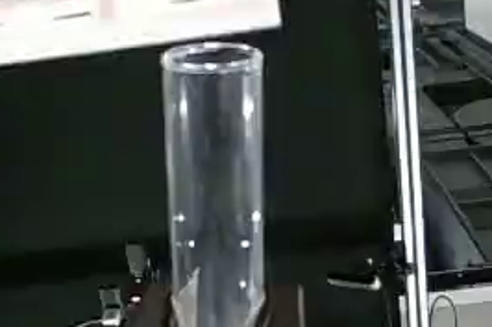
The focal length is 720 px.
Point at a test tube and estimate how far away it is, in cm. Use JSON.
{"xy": [209, 78], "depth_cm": 12.7}
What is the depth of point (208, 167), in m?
0.131
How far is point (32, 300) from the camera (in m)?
1.540
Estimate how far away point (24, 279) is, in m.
1.529
